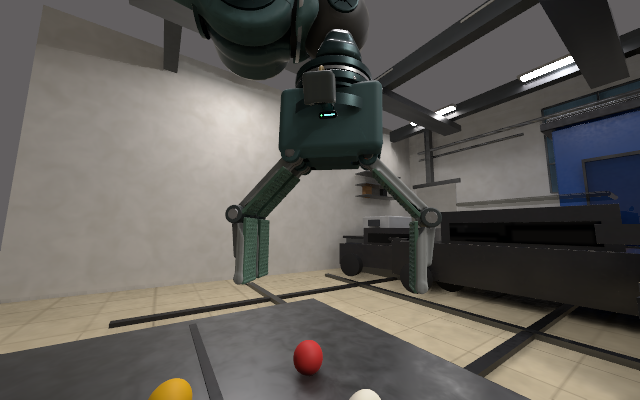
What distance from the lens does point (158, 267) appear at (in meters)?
4.381

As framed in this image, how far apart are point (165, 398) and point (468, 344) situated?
277.4 centimetres

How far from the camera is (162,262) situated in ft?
14.509

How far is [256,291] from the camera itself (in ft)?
13.428

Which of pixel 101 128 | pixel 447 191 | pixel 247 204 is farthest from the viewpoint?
pixel 447 191

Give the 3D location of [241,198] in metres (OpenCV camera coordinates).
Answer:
(-1.782, -0.034, 5.352)

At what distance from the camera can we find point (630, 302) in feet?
8.276

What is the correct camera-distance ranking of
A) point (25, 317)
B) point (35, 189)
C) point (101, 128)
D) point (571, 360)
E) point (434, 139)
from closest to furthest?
point (571, 360) → point (25, 317) → point (35, 189) → point (101, 128) → point (434, 139)

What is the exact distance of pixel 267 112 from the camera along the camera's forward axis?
591.6 cm

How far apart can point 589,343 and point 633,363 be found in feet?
1.484

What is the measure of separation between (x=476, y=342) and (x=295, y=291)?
106.10 inches

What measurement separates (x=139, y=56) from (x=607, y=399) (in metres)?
7.364

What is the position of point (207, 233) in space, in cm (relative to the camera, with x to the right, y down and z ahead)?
(-233.5, 69.5, 489.4)

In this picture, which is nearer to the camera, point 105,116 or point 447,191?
point 105,116

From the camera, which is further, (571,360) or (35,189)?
(35,189)

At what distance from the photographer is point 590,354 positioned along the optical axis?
2.096 metres

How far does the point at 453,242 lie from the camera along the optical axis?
13.166ft

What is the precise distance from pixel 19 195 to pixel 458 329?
629.1cm

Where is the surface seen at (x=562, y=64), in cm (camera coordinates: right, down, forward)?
(491.9, -274.9, 478.3)

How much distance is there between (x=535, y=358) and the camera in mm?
2043

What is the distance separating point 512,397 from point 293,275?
17.737 feet

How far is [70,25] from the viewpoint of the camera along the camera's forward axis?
4.027 m

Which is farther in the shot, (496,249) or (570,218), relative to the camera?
(496,249)
